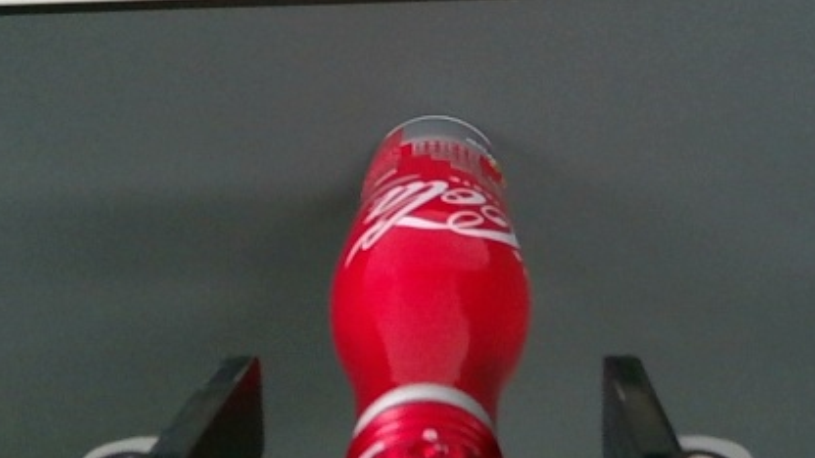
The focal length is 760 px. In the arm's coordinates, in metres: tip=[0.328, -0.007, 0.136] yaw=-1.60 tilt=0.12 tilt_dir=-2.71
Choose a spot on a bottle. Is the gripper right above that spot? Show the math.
Bottle: at (431, 290)
Where the gripper would land: (421, 383)
Error right in the image: about 0.003 m
Error up in the image: about 0.016 m
Image right, in the arm's axes = (cos(yaw), sin(yaw)) = (cos(-1.60), sin(-1.60)) = (-0.029, -1.000)
Image up, in the arm's axes = (-sin(yaw), cos(yaw)) = (1.000, -0.029)
Move = error right * image right + error up * image up = 0.003 * (-0.029, -1.000) + 0.016 * (1.000, -0.029) = (0.016, -0.003) m
New position = tip + move = (0.328, -0.007) + (0.016, -0.003) = (0.344, -0.010) m
Length of the move = sqrt(0.016^2 + (-0.003)^2) = 0.016 m
Lined up (within 0.02 m)? 0.016 < 0.02, so yes
